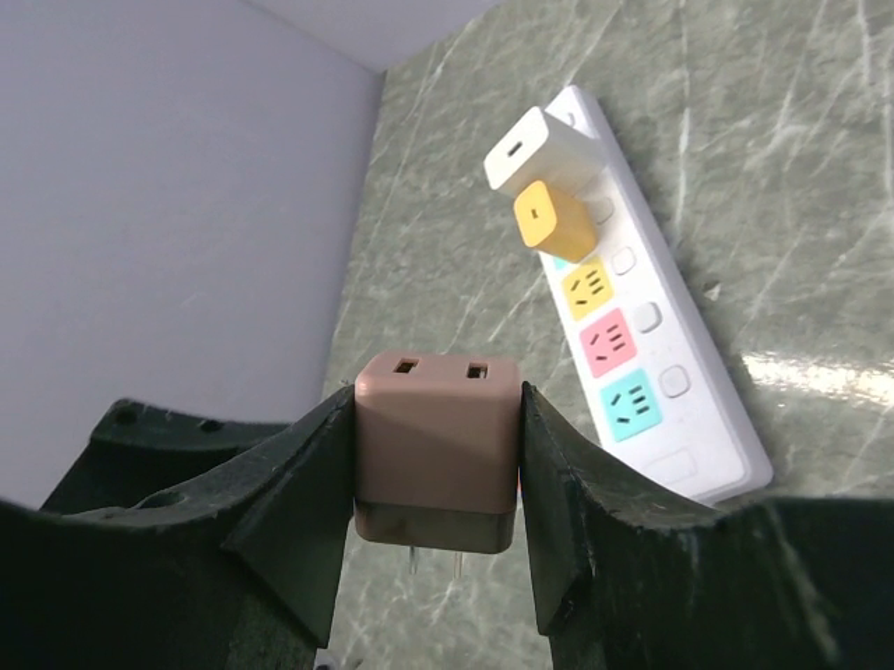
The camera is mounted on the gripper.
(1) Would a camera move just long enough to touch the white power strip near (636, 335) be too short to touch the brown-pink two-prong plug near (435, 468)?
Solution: no
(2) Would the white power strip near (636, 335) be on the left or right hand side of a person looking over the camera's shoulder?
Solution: right
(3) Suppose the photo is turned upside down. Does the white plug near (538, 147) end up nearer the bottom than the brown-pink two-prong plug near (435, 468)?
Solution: yes
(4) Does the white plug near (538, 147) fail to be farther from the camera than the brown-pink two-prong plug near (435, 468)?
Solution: no
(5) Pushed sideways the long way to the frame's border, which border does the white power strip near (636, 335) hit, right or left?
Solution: left
